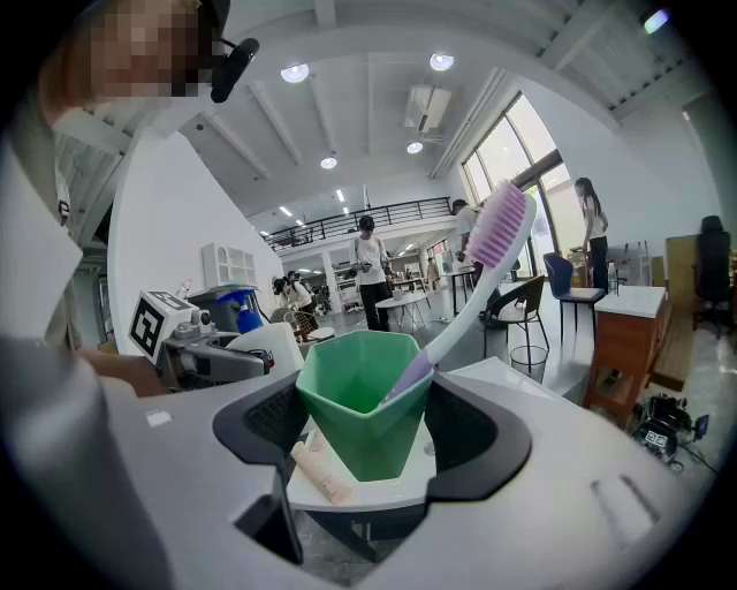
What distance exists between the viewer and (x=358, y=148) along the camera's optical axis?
5.227m

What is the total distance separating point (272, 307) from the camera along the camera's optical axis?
346.5 centimetres

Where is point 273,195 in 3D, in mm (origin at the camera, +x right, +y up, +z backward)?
(-3688, 3639, -5773)

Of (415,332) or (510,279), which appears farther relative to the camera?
(510,279)

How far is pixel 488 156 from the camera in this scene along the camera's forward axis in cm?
369.8

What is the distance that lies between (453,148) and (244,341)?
6.739 m

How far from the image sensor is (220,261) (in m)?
2.040

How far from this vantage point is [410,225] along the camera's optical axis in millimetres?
5856

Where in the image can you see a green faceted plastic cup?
(362, 416)

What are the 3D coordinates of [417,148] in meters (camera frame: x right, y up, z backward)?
(1.503, 4.388, -4.438)

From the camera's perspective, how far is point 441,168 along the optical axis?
5.405 m

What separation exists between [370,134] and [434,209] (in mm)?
3485

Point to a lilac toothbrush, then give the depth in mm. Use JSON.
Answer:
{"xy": [500, 236], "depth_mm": 53}

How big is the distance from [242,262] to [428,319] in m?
3.376

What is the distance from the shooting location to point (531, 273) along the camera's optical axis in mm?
3481

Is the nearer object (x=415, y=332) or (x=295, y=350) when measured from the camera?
(x=295, y=350)

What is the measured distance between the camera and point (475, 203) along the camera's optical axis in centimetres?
492.9

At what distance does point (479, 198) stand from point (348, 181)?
4.658 metres

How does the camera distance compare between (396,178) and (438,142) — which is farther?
(396,178)
